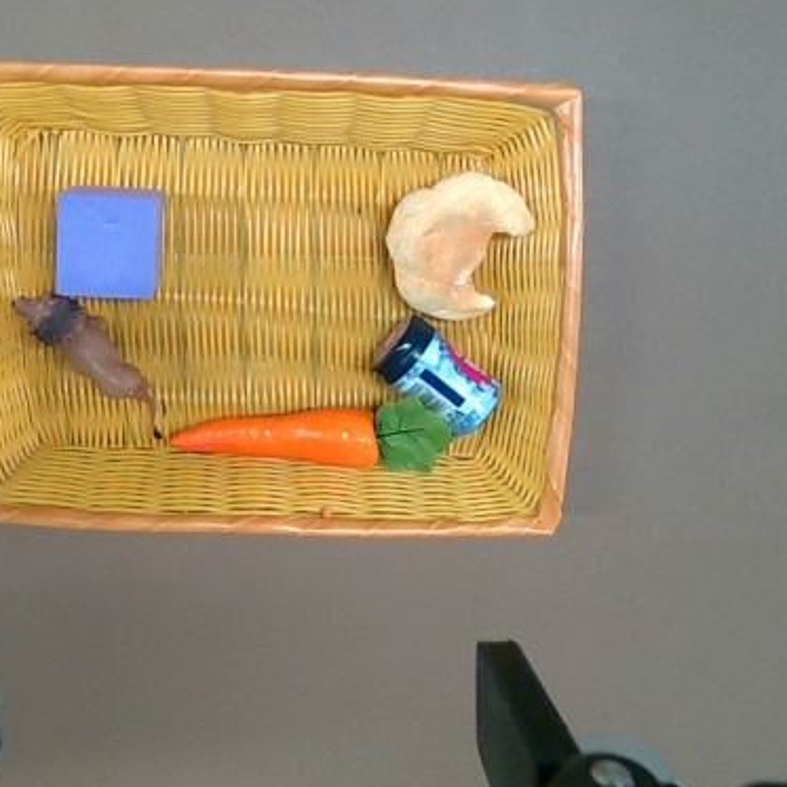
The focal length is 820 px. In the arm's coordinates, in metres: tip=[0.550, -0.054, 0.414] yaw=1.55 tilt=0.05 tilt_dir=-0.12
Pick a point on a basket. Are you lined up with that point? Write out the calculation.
Basket: at (281, 169)
Spot straight below the gripper: (275, 347)
Gap right in the image ≈ 0.006 m
Gap up in the image ≈ 0.119 m
Image right, in the arm's axes = (cos(yaw), sin(yaw)) = (cos(1.55), sin(1.55)) = (0.021, 1.000)
Image up, in the arm's axes = (-sin(yaw), cos(yaw)) = (-1.000, 0.021)
Move = gap right · image right + gap up · image up = 0.006 · (0.021, 1.000) + 0.119 · (-1.000, 0.021) = (-0.119, 0.008) m
New position = tip + move = (0.550, -0.054) + (-0.119, 0.008) = (0.431, -0.046) m
Distance to move = √((-0.119)² + 0.008²) = 0.119 m
Lined up (within 0.02 m)? 0.119 ≥ 0.02, so no
